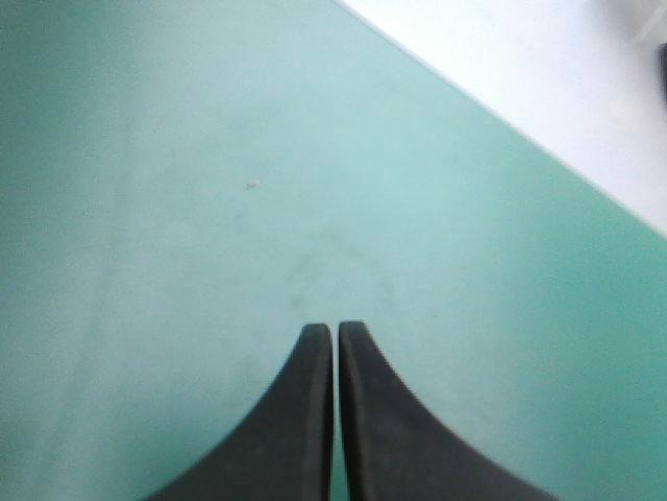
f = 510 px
Question: Need depth of the point at (x=15, y=317) from the camera.
(1) 13.4 centimeters
(2) 91.4 centimeters
(3) 48.2 centimeters
(4) 25.5 centimeters
Answer: 4

Question: Camera distance of the point at (x=79, y=373)?
(1) 43.8 centimeters
(2) 26.4 centimeters
Answer: 2

Question: What's the camera depth reading for the point at (x=297, y=420)?
(1) 4.9 centimeters
(2) 7.7 centimeters
Answer: 2

Question: Who's closer to the camera, the point at (x=41, y=314) or the point at (x=302, y=432)?
(1) the point at (x=302, y=432)
(2) the point at (x=41, y=314)
Answer: 1

